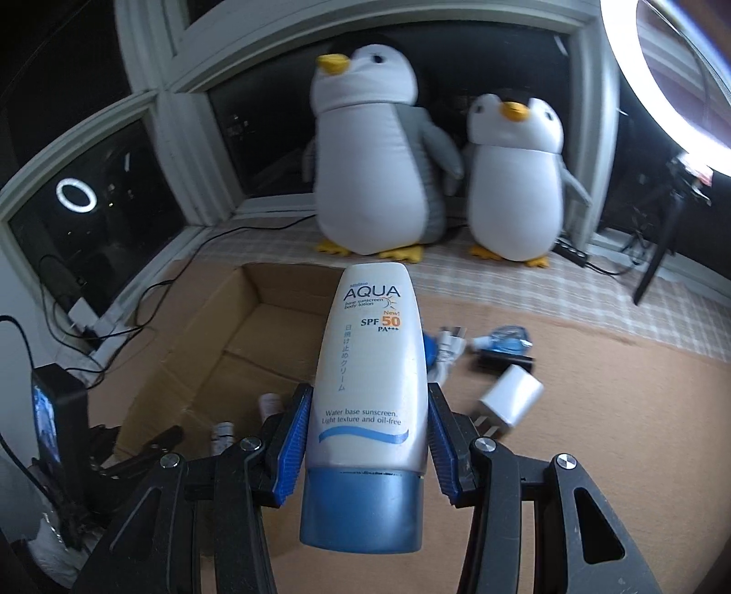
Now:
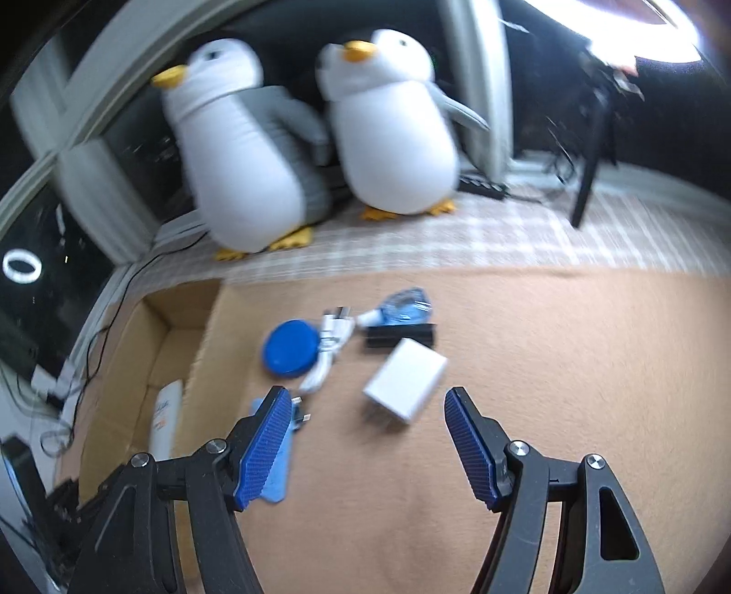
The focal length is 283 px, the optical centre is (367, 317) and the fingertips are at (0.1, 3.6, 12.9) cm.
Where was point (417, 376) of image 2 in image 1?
[522, 396]
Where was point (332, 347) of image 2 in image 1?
[448, 359]
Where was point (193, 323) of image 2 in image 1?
[290, 304]
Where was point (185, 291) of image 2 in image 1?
[297, 272]
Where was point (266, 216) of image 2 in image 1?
[389, 225]
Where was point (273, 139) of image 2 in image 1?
[416, 158]
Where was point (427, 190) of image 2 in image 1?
[534, 245]
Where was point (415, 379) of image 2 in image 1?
[520, 398]
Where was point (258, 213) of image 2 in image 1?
[382, 220]
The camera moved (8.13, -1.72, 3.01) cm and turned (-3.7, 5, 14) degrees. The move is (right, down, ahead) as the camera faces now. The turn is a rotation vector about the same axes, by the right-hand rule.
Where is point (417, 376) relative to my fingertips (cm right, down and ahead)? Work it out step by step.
Same point in image 1: (522, 396)
Lens distortion: too large to triangulate
Depth by eye: about 17.3 cm
Right of the camera: about 3.2 cm
Down from the camera: about 3.7 cm
From the fingertips = (right, down, depth) - fingertips = (3.2, 3.7, 17.3) - (0.1, 3.6, 12.9) = (3.1, 0.1, 4.4) cm
Between the fingers? no
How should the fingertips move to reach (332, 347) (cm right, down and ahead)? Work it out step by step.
Same point in image 1: (448, 359)
Lens distortion: small
With the camera's turn undone = (448, 359) rotated by (3.7, -5, -14) degrees = (427, 323)
Parallax in x = 427 - 332 = 95 px
Pixels from centre = 427 - 367 = 60 px
Depth = (focal length * move right - pixels from centre * move ahead) / parallax = (283 * 8.13 - 60 * 3.01) / 95 = (2300.79 - 180.6) / 95 = 2120.19 / 95 = 22.3 cm
Right of the camera = (x - centre x) * depth / focal length = (332 - 367) * 22.3 / 283 = -2.8 cm
Down from the camera = (y - centre y) * depth / focal length = (347 - 317) * 22.3 / 283 = 2.4 cm
From the fingertips = (right, down, depth) - fingertips = (-2.8, 2.4, 22.3) - (0.1, 3.6, 12.9) = (-2.9, -1.2, 9.4) cm
Between the fingers? no
